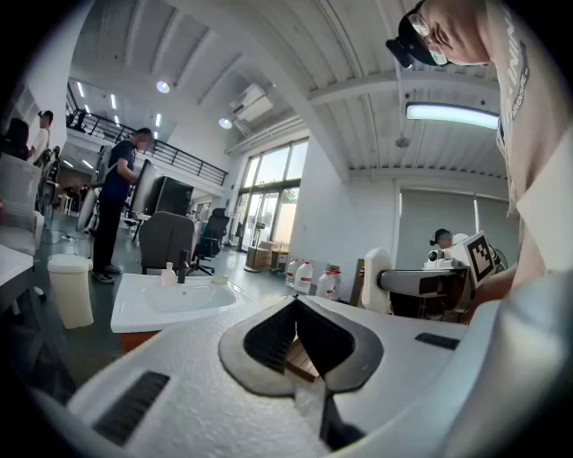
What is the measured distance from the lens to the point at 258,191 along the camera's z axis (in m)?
5.041

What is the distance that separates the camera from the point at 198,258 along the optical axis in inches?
72.49

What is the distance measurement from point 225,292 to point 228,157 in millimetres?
7477

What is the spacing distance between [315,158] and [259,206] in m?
2.526

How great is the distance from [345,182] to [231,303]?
3.128 meters

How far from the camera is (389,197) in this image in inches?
92.12

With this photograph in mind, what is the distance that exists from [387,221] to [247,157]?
6.232 m

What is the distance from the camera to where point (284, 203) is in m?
4.220

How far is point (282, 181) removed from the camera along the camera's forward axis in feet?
14.293

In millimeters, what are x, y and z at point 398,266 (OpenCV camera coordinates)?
(2037, 703, 2096)

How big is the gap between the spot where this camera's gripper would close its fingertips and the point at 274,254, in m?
3.304

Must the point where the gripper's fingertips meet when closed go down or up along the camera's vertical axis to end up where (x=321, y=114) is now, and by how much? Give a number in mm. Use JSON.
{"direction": "up", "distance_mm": 1554}

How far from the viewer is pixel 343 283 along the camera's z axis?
2.574 m

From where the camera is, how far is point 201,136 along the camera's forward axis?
16.324ft

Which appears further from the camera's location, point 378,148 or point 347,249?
point 347,249

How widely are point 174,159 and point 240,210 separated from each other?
12.452 ft

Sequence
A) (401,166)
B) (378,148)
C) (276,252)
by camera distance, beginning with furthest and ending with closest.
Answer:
(276,252) → (401,166) → (378,148)

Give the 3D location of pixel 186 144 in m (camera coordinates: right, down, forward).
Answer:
(-4.606, -3.768, 4.589)

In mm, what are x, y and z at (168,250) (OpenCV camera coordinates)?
(-876, 161, 780)

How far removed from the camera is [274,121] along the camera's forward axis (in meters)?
4.549

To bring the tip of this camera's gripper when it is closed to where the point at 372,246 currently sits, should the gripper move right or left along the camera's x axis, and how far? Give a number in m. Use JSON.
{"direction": "right", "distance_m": 1.599}

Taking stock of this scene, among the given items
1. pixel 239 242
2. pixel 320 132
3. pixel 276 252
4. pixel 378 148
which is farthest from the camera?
pixel 239 242

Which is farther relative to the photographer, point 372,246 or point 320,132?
point 372,246

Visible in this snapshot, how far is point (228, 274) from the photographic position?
227.9 centimetres

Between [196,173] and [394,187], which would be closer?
[394,187]

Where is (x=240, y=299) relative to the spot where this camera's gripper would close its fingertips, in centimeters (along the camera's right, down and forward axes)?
(-26.7, 31.5, 52.7)

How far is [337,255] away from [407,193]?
195.4 cm
